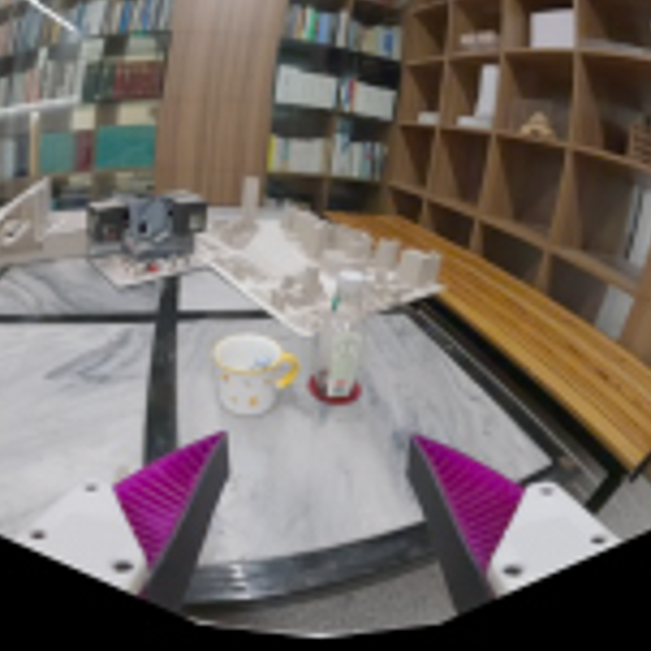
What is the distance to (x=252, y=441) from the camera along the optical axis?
1.654ft

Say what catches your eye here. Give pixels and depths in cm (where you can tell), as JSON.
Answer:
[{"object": "white cup", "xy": [247, 372], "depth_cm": 50.1}, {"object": "small clear bottle", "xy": [338, 351]}, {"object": "wooden bench", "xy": [549, 355], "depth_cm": 99.2}, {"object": "white table", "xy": [53, 420], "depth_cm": 44.3}]

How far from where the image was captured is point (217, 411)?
54.5cm

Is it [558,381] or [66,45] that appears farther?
[66,45]

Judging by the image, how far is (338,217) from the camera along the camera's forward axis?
224.2cm

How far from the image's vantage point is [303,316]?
84.8 cm

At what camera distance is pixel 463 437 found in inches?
21.97

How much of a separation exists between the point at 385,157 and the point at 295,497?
2792mm

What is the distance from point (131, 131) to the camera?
1.980m

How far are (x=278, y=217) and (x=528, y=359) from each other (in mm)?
1228

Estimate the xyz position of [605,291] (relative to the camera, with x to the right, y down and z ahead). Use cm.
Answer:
(177.0, -17.7, 187.9)

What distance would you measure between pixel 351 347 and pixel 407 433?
0.161 meters

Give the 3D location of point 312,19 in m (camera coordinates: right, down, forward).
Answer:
(-0.081, -2.089, 1.951)

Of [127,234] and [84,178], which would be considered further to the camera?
[84,178]

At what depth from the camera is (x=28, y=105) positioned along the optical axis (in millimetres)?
1559

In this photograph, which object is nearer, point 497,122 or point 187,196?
point 187,196

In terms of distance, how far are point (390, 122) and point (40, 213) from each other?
2.526 metres

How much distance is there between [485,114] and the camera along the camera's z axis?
171.4 cm
